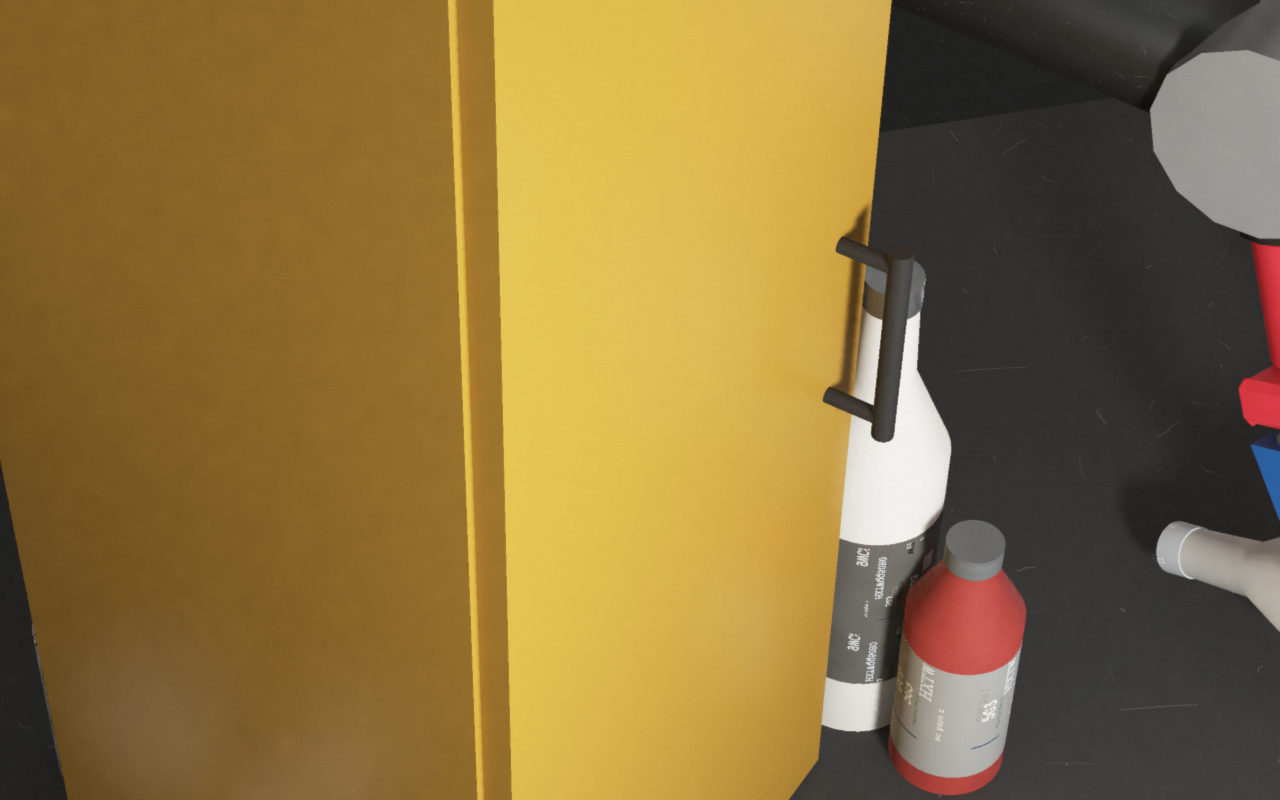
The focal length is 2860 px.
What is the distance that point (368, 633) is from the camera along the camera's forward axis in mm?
1143

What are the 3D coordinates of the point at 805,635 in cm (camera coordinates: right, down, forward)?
(8.3, 11.8, 143.6)

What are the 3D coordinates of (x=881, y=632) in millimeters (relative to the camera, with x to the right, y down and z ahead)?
(127, 123, 1507)

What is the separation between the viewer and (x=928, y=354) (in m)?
1.779

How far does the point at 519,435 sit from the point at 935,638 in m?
0.478

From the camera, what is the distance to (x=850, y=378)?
1.339 metres

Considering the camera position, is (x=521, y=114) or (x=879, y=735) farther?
(x=879, y=735)

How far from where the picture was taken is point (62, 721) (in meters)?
1.336

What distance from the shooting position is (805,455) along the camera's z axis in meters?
1.325

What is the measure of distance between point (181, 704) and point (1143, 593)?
0.620 metres

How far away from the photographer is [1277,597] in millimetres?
1516

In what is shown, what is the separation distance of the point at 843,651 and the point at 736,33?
0.535 metres

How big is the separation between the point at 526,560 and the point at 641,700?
0.194 m

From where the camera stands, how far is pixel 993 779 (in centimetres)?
154.1

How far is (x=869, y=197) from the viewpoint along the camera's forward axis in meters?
1.263

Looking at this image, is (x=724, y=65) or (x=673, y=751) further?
(x=673, y=751)

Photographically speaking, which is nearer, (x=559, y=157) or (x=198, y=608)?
(x=559, y=157)
